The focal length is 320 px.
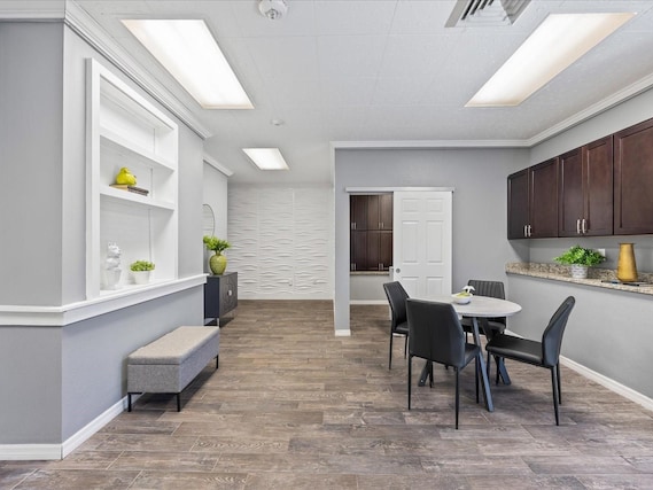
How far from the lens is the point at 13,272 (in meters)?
2.03

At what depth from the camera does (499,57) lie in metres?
2.59

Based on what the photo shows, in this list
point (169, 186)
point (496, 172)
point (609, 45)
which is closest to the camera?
point (609, 45)

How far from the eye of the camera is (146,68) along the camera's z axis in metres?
2.74

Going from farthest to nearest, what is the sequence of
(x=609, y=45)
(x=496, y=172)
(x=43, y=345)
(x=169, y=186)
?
(x=496, y=172)
(x=169, y=186)
(x=609, y=45)
(x=43, y=345)

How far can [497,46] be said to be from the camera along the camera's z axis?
2.44 metres

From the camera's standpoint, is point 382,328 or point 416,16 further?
point 382,328

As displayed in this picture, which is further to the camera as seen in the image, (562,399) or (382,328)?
(382,328)

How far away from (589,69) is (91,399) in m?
4.69

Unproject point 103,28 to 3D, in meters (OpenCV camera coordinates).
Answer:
(-1.54, -1.50, 2.26)

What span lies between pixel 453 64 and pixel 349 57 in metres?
0.88

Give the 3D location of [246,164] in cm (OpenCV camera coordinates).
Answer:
(-151, -151, 609)

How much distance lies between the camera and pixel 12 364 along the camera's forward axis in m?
2.02

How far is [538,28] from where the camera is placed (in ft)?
7.60

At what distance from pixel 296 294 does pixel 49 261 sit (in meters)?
5.97

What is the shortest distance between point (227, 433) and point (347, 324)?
2697mm

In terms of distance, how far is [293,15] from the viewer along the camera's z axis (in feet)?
6.93

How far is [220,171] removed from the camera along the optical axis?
6559 mm

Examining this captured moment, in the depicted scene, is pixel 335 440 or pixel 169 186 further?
pixel 169 186

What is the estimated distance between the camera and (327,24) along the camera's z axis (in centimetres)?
220

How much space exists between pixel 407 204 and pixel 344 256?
119cm

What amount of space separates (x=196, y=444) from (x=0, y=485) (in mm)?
1002

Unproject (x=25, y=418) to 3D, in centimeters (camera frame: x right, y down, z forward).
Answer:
(-186, 107, 202)
